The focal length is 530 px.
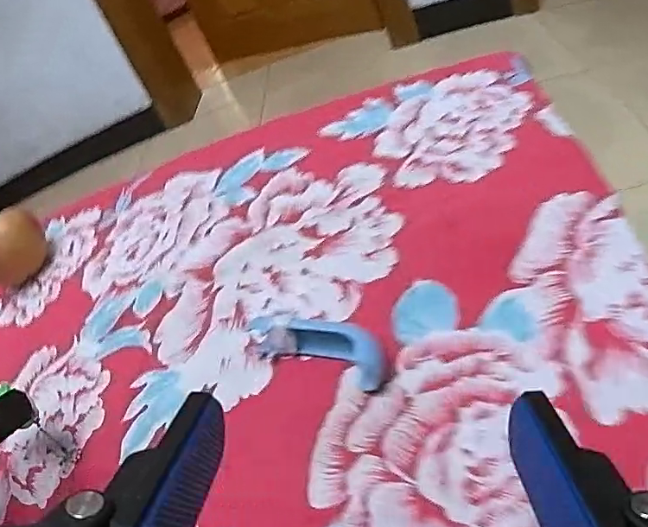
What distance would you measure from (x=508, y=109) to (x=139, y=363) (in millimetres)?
291

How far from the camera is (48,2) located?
1.520 m

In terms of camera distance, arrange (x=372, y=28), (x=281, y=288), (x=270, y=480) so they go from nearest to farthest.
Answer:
(x=270, y=480), (x=281, y=288), (x=372, y=28)

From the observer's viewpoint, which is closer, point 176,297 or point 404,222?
point 404,222

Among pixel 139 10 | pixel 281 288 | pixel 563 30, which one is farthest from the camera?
pixel 139 10

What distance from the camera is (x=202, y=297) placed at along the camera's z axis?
319mm

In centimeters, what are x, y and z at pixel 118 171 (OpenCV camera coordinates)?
(-77.4, -34.3, 187.2)

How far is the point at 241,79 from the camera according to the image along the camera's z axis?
2.019m

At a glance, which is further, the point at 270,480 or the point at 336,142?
the point at 336,142

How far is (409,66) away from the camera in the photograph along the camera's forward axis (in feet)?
5.281

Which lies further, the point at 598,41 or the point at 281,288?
the point at 598,41

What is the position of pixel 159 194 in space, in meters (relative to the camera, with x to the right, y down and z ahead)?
(-0.139, -0.057, 0.431)

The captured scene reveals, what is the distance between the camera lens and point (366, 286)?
10.86 inches

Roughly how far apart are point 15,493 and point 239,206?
9.73 inches

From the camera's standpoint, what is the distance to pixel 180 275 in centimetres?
34.0

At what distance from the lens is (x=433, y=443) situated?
20.3cm

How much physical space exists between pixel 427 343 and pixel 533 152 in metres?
0.146

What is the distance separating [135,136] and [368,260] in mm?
1891

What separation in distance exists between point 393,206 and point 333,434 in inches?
5.67

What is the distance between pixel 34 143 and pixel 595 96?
6.672 feet

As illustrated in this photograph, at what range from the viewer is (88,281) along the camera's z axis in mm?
386

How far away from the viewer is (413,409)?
0.715 feet

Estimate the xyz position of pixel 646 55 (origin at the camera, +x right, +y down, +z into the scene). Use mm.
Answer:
(919, -606, 1238)
